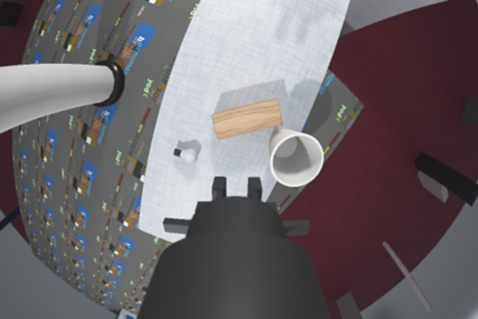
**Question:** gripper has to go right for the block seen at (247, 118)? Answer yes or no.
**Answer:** Yes

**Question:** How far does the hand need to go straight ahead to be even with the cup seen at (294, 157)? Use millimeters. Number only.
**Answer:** 160

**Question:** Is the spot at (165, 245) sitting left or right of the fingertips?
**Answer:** left

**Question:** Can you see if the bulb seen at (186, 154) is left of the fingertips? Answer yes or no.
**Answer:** Yes

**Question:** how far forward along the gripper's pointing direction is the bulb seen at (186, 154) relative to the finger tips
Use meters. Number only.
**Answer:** 0.151

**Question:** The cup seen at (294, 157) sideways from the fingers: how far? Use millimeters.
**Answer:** right 99

